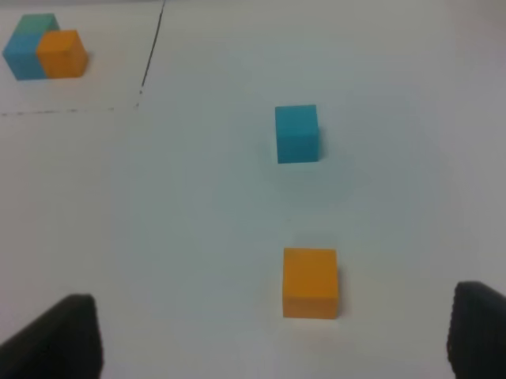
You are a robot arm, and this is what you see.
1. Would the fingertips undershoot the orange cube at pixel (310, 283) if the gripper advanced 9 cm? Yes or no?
yes
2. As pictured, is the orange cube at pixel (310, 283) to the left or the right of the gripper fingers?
right
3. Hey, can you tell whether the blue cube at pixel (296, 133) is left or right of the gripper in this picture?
right
